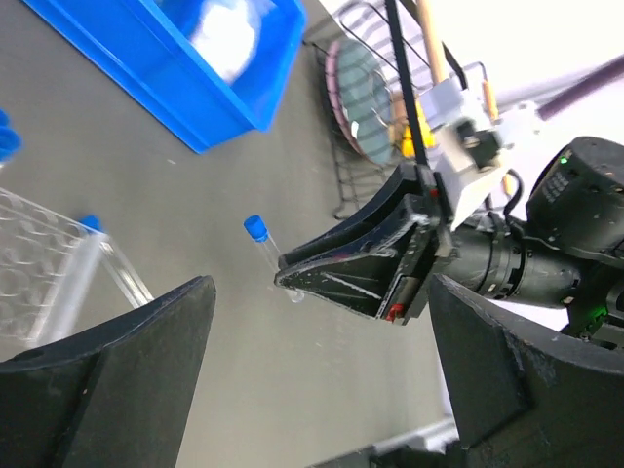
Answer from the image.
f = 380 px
Which side of the image centre is crowded by the blue bin at (135, 39), left or right?

left

Cutting the print down the middle and keeping only the right piece, would you still have most of the blue bin at (135, 39)?

no

